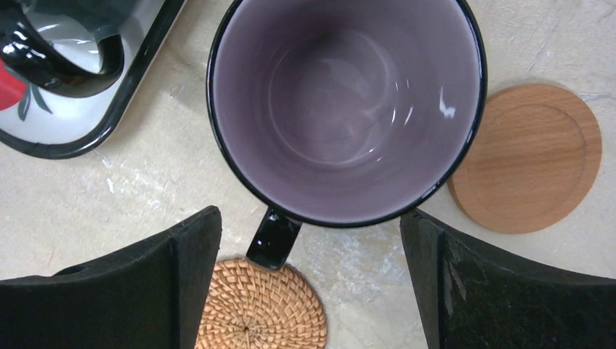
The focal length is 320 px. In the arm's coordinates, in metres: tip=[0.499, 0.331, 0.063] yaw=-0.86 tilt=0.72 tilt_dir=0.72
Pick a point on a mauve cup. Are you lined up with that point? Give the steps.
Mauve cup: pixel (347, 80)
Where the gripper would land if lowered straight down: (311, 191)
Offset right in the image ≈ 0.020 m
Offset up in the image ≈ 0.065 m
Image right, in the arm's axes = (cos(yaw), sin(yaw)) = (cos(-0.86), sin(-0.86)) = (0.652, -0.758)
Image up, in the arm's axes = (-sin(yaw), cos(yaw)) = (0.758, 0.652)
Move = offset right × image right + offset up × image up = 0.020 × (0.652, -0.758) + 0.065 × (0.758, 0.652) = (0.062, 0.027) m
New position = tip + move = (0.499, 0.331) + (0.062, 0.027) = (0.561, 0.358) m
Distance to move = √(0.062² + 0.027²) = 0.068 m
Lined up (within 0.02 m)? 0.068 ≥ 0.02, so no
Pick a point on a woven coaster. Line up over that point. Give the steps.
Woven coaster: pixel (264, 314)
Where the gripper would land if lowered straight down: (311, 191)
Offset right in the image ≈ -0.033 m
Offset up in the image ≈ -0.084 m
Image right, in the arm's axes = (cos(yaw), sin(yaw)) = (cos(-0.86), sin(-0.86)) = (0.652, -0.758)
Image up, in the arm's axes = (-sin(yaw), cos(yaw)) = (0.758, 0.652)
Move = offset right × image right + offset up × image up = -0.033 × (0.652, -0.758) + (-0.084) × (0.758, 0.652) = (-0.085, -0.030) m
New position = tip + move = (0.499, 0.331) + (-0.085, -0.030) = (0.414, 0.301) m
Distance to move = √((-0.085)² + (-0.030)²) = 0.090 m
Lined up already (within 0.02 m)? 0.090 ≥ 0.02, so no
